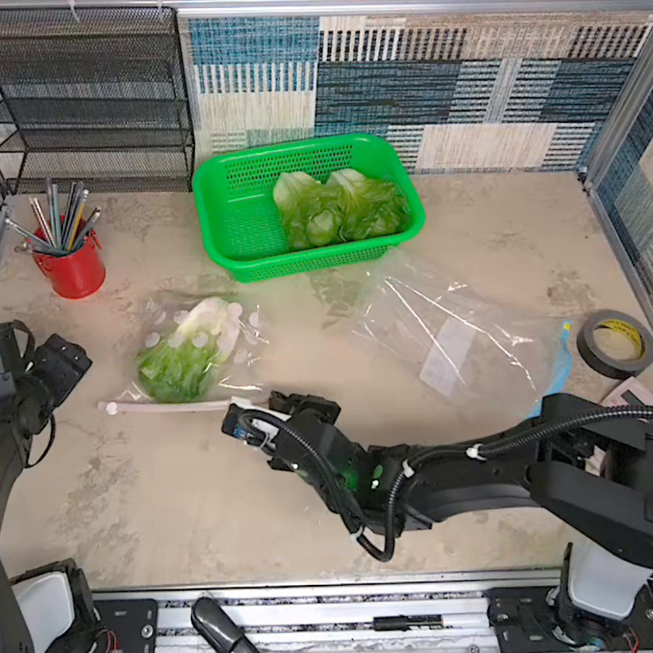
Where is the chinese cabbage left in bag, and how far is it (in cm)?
(307, 212), 103.4 cm
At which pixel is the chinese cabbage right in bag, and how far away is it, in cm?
(365, 207), 104.5 cm
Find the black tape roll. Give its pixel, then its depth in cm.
(614, 369), 95.0 cm
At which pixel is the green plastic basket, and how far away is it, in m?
(309, 206), 1.038 m
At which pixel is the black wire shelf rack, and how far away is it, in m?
(67, 99), 1.111 m
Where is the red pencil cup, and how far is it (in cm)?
(73, 274), 107.5 cm
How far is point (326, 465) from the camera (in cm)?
62.5
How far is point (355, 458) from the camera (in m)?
0.67
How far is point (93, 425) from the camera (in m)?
0.91
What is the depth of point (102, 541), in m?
0.82
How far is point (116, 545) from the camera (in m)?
0.82
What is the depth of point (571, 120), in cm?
117.1
